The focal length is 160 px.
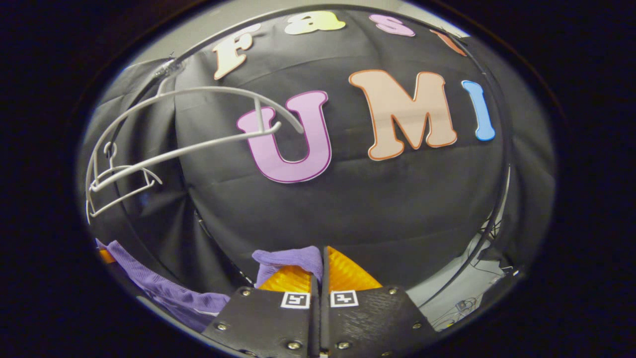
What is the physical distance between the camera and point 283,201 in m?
0.496

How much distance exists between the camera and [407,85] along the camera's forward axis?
0.330 m

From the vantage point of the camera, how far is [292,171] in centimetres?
46.4

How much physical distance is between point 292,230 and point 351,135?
0.401m

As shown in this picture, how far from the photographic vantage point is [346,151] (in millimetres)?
437

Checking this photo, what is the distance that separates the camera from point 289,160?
1.505ft

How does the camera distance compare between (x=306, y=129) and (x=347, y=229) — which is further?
(x=347, y=229)

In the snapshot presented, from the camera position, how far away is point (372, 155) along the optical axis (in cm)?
42.7

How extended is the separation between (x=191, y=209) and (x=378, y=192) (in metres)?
0.720

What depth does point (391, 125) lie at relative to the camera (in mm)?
380

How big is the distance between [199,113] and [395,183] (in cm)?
77.2

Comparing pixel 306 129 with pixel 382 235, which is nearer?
pixel 306 129

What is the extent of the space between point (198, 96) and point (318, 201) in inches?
27.06

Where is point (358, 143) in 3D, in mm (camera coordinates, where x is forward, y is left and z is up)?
(423, -109, 125)

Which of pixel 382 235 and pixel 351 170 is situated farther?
pixel 382 235

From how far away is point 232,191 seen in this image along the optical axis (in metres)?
0.486

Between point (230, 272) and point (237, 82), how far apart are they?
88.1 centimetres

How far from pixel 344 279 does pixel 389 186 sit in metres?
0.426

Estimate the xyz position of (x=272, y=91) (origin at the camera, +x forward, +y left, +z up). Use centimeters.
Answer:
(39.7, 14.3, 31.8)

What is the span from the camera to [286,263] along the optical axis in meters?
0.101

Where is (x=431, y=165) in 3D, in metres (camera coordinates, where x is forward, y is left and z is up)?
(0.419, -0.361, 0.063)
